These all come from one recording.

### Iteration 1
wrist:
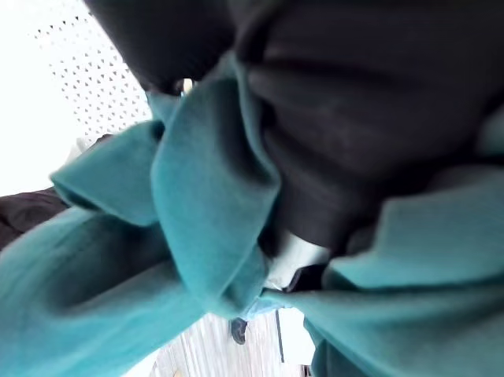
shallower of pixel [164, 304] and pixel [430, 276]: pixel [430, 276]
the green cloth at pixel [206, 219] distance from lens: 7.7cm
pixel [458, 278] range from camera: 6.0cm

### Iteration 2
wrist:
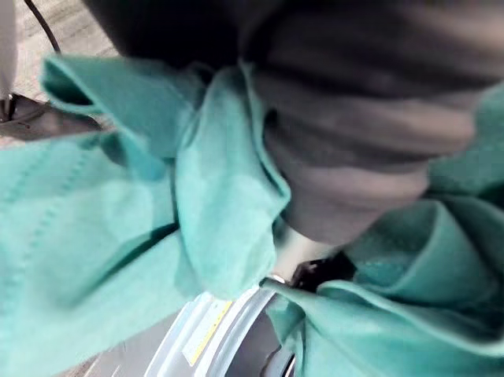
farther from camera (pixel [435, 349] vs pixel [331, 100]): pixel [435, 349]
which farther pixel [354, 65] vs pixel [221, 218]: pixel [221, 218]
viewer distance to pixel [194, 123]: 6.7cm
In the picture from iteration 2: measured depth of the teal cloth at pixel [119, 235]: 6.5cm
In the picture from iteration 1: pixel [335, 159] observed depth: 6.4cm
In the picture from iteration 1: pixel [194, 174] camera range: 7.4cm
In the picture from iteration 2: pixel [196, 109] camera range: 6.8cm
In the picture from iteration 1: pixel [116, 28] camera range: 6.3cm
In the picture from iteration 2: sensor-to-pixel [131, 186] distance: 6.9cm
